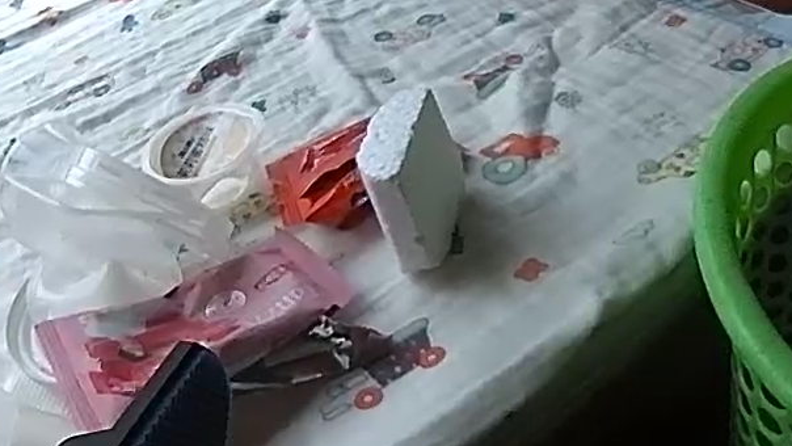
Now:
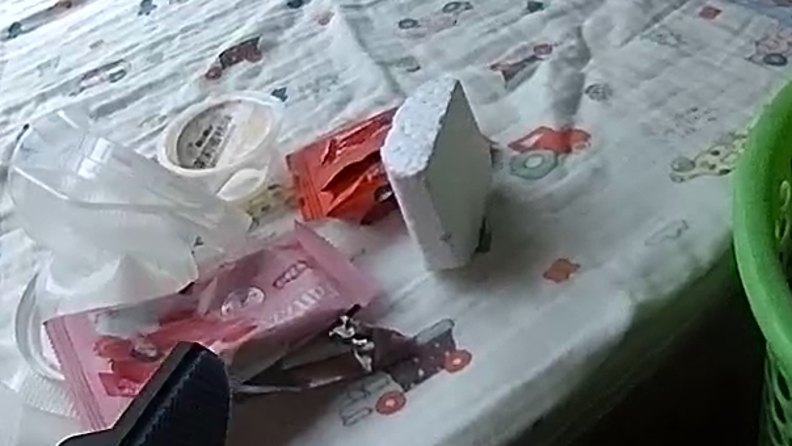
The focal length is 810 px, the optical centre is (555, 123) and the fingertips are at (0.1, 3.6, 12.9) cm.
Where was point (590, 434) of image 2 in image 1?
[564, 428]
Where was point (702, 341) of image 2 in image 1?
[672, 337]
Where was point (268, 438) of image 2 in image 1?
[252, 433]
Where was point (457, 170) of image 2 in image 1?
[430, 175]
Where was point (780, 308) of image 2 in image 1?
[740, 304]
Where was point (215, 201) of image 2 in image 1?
[200, 208]
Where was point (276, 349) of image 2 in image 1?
[258, 348]
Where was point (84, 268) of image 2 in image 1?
[74, 274]
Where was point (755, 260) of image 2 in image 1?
[715, 257]
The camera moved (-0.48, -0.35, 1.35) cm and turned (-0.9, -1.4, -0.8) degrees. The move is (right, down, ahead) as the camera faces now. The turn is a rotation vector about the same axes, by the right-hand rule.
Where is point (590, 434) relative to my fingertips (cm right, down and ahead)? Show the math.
Match in image 1: (564, 428)
Lens distortion: too large to triangulate
Estimated depth ≈ 30.9 cm
Right of the camera ≈ 1.4 cm
Down from the camera ≈ 12.5 cm
Offset = (right, down, depth) - fingertips = (1.4, 12.5, 30.9) - (0.1, 3.6, 12.9) = (1.3, 8.9, 18.0) cm
Between the fingers? no
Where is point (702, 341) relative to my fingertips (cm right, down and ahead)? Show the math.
Match in image 1: (672, 337)
Lens distortion: too large to triangulate
Estimated depth ≈ 34.0 cm
Right of the camera ≈ 6.4 cm
Down from the camera ≈ 9.5 cm
Offset = (right, down, depth) - fingertips = (6.4, 9.5, 34.0) - (0.1, 3.6, 12.9) = (6.3, 5.9, 21.1) cm
Between the fingers? no
